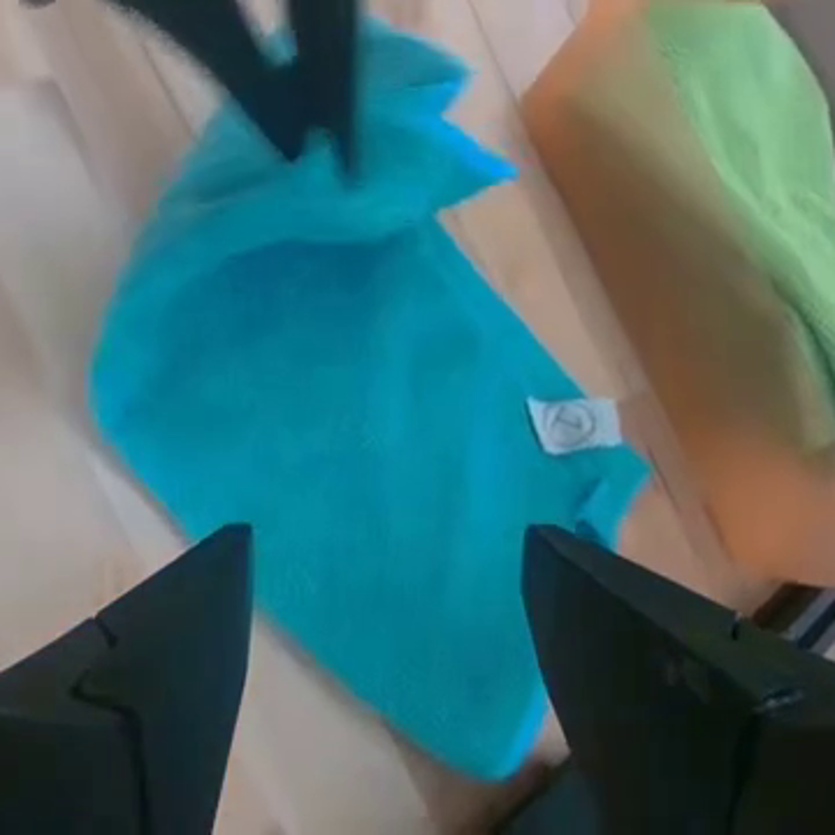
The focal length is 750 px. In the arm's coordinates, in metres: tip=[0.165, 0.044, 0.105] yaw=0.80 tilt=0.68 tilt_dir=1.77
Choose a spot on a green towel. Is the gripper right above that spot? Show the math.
Green towel: pixel (750, 96)
Where the gripper would land: (184, 554)
Error right in the image ≈ 0.221 m
Error up in the image ≈ 0.187 m
Image right, in the arm's axes = (cos(yaw), sin(yaw)) = (cos(0.80), sin(0.80)) = (0.697, 0.717)
Image up, in the arm's axes = (-sin(yaw), cos(yaw)) = (-0.717, 0.697)
Move = error right × image right + error up × image up = 0.221 × (0.697, 0.717) + 0.187 × (-0.717, 0.697) = (0.020, 0.289) m
Target = tip + move = (0.165, 0.044) + (0.020, 0.289) = (0.185, 0.333) m
Distance to move = √(0.020² + 0.289²) = 0.290 m
Lined up (within 0.02 m)? 0.290 ≥ 0.02, so no
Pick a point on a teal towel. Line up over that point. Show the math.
Teal towel: pixel (323, 369)
Where the gripper would land: (184, 554)
Error right in the image ≈ 0.045 m
Error up in the image ≈ 0.061 m
Image right, in the arm's axes = (cos(yaw), sin(yaw)) = (cos(0.80), sin(0.80)) = (0.697, 0.717)
Image up, in the arm's axes = (-sin(yaw), cos(yaw)) = (-0.717, 0.697)
Move = error right × image right + error up × image up = 0.045 × (0.697, 0.717) + 0.061 × (-0.717, 0.697) = (-0.012, 0.075) m
Target = tip + move = (0.165, 0.044) + (-0.012, 0.075) = (0.153, 0.119) m
Distance to move = √((-0.012)² + 0.075²) = 0.076 m
Lined up already (within 0.02 m)? 0.076 ≥ 0.02, so no
